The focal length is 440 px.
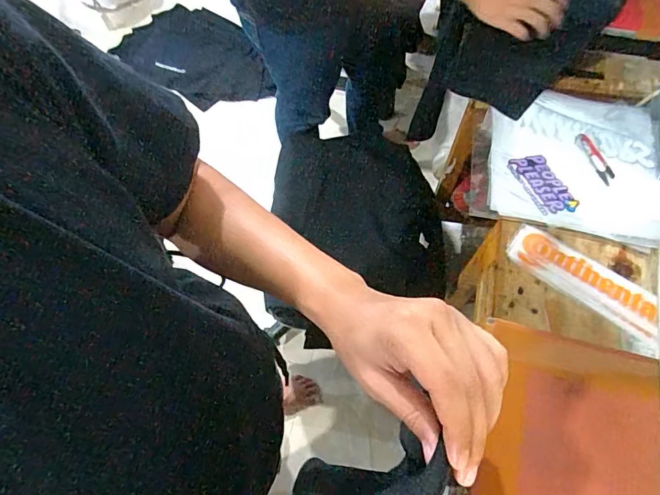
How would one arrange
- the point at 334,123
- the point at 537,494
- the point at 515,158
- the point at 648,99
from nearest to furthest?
the point at 537,494 < the point at 515,158 < the point at 648,99 < the point at 334,123

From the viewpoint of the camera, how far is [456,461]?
0.211 metres

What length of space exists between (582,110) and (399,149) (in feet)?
1.824

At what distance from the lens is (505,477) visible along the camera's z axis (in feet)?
1.512

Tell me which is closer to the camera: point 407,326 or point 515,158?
point 407,326

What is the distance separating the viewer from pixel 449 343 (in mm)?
232

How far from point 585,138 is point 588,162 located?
2.01 inches

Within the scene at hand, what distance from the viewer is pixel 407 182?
53.51 inches

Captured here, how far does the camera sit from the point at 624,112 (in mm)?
862

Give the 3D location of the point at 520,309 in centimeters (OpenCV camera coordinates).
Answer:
(30.4, 9.9, 69.4)

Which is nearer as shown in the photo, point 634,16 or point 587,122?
point 587,122

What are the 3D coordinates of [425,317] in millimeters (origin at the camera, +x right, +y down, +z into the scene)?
(52, 38, 236)

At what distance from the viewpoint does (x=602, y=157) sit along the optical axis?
2.674 ft

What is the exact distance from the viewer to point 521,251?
72.7cm

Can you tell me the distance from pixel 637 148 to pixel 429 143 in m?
0.961

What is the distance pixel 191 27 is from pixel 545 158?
1742 mm

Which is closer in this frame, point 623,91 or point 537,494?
point 537,494

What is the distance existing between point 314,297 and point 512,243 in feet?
1.748

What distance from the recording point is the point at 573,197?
771 mm

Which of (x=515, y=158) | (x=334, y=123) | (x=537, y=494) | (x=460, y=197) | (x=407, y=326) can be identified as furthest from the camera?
(x=334, y=123)

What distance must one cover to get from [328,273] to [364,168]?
106.8 cm

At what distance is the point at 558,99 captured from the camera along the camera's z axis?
35.01 inches

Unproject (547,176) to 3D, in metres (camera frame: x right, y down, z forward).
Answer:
(0.394, -0.127, 0.789)
